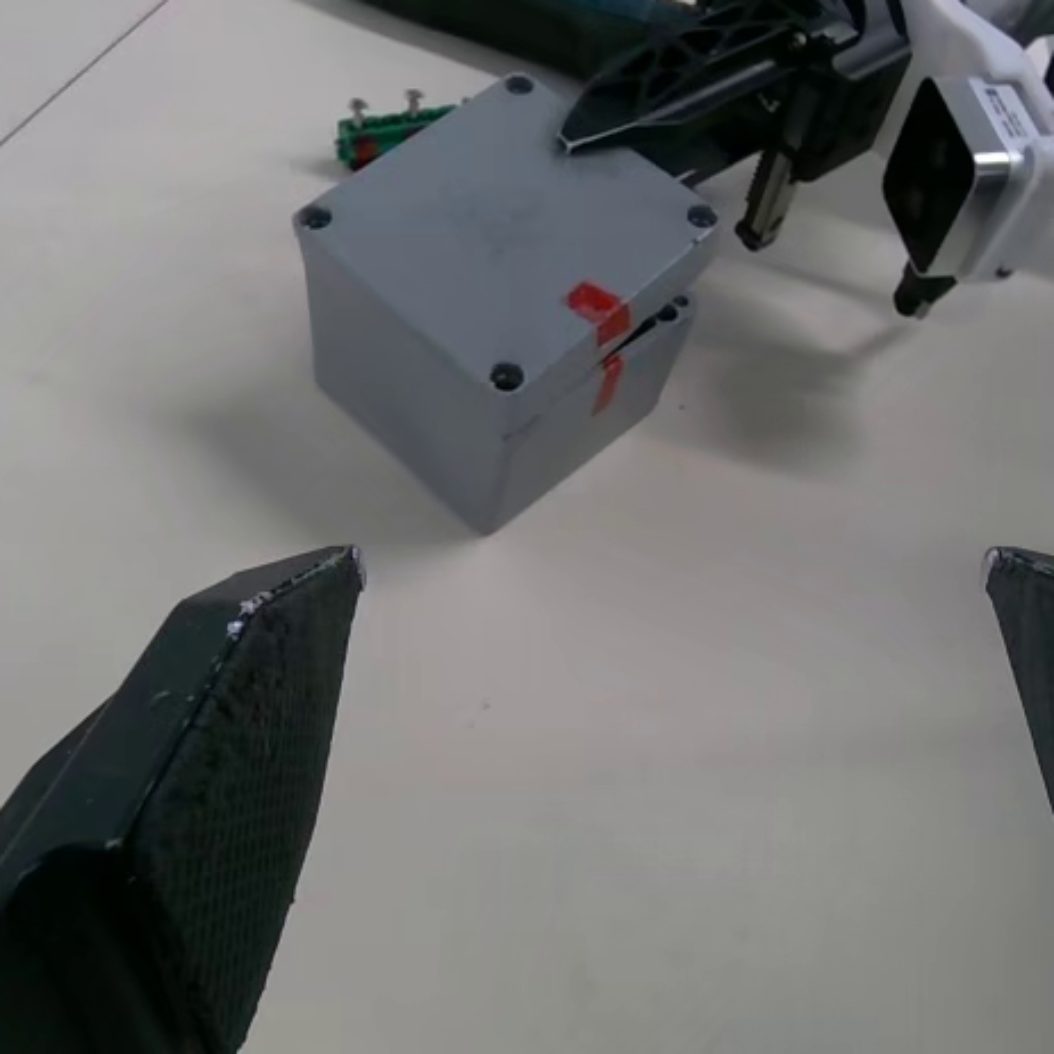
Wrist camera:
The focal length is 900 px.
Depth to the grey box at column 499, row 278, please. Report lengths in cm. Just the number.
20.5
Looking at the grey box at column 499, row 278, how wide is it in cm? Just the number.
10.1
